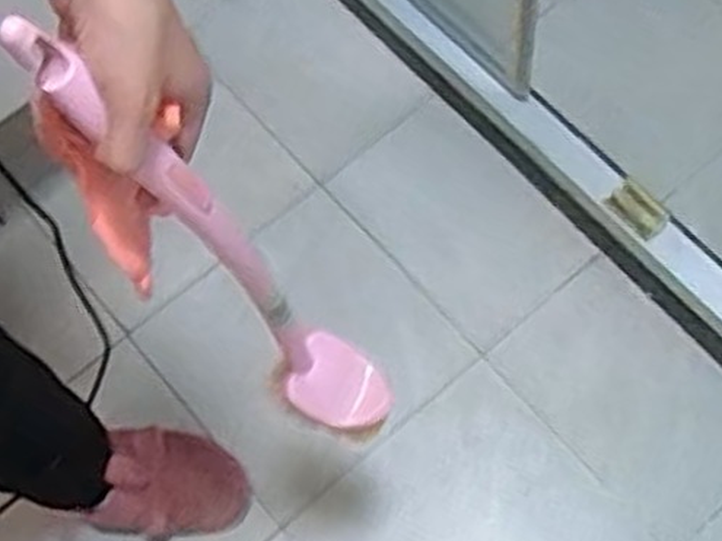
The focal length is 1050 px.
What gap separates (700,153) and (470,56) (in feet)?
1.08

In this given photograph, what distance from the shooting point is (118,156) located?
453mm

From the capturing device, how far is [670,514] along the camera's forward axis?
45.94 inches

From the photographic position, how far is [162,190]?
499mm

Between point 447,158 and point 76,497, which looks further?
point 447,158

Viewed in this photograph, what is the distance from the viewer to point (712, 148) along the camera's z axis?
1.35 m

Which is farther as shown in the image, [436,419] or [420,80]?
[420,80]

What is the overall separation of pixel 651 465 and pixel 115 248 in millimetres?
829

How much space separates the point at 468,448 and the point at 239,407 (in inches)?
10.75

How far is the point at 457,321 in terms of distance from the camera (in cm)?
125.0

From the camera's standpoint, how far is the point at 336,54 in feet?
4.57

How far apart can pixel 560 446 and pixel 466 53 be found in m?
0.50

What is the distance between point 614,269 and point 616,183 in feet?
0.34

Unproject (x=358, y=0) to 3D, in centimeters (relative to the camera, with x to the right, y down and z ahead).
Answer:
(-0.4, -36.1, 139.1)

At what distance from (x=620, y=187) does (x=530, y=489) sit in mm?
365

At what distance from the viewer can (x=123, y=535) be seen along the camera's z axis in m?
1.19

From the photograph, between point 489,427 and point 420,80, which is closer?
point 489,427

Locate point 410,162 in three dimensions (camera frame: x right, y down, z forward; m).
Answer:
(0.063, -0.137, 1.323)

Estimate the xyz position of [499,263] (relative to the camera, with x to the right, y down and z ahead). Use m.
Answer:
(0.167, -0.009, 1.263)

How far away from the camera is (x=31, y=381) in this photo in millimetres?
940

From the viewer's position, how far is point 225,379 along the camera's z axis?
124.8 cm
